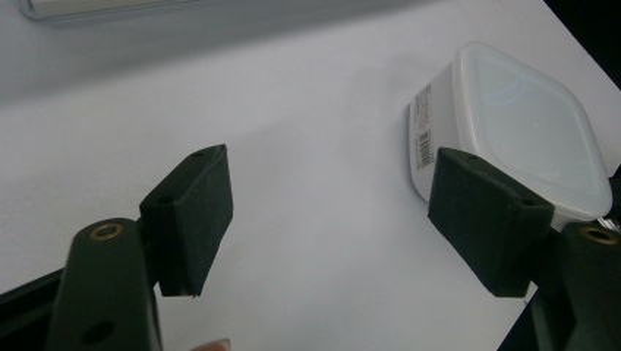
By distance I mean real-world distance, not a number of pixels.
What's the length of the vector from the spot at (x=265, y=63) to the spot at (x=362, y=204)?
They're about 12.0 cm apart.
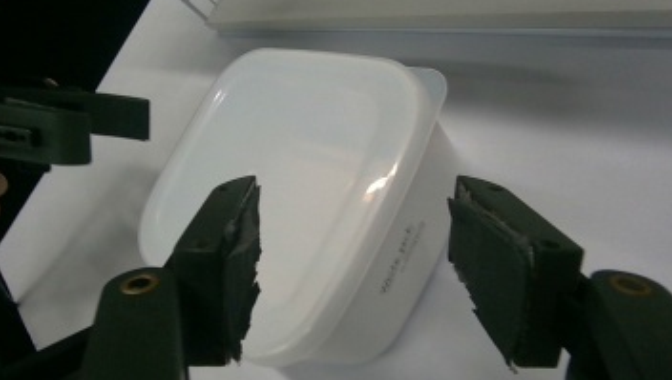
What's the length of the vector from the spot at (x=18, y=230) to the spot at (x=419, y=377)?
They're about 47.8 cm apart.
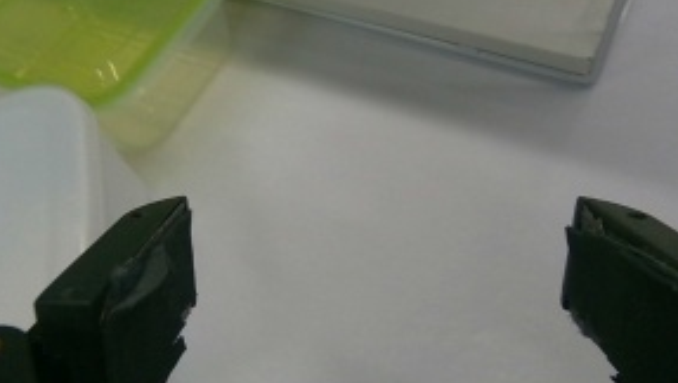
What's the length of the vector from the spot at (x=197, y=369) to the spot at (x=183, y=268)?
They're about 12.4 cm apart.
